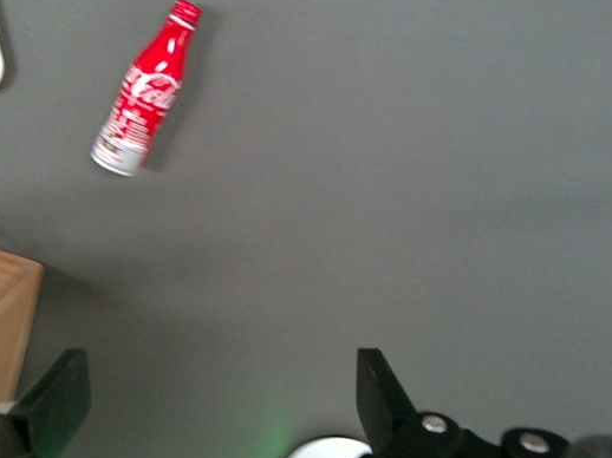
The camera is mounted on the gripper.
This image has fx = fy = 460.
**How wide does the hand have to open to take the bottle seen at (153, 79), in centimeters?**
5.3

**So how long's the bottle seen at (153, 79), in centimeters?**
18.6

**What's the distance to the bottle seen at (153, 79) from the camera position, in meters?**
0.444

